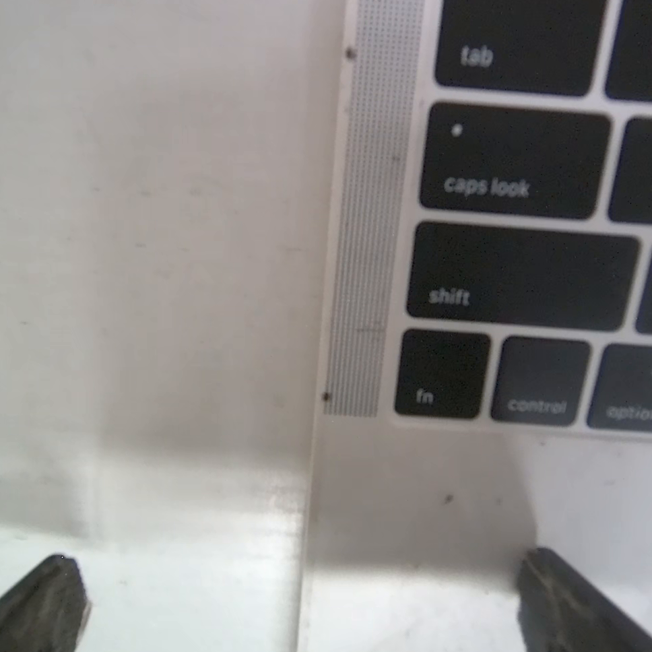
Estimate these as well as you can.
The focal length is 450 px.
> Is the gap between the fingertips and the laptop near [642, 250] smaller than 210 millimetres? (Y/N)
Y
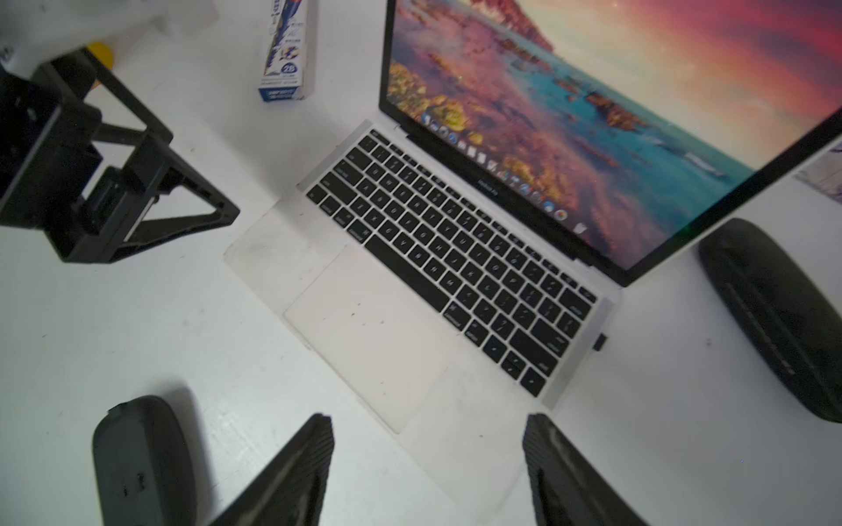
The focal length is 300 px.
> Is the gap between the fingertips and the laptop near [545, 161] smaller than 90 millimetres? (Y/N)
N
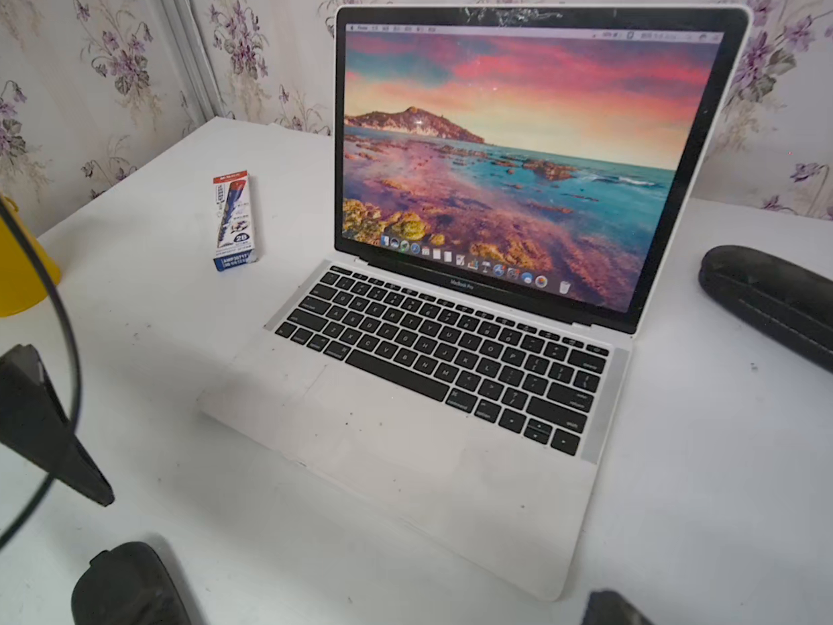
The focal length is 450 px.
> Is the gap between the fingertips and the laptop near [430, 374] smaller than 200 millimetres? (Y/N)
N
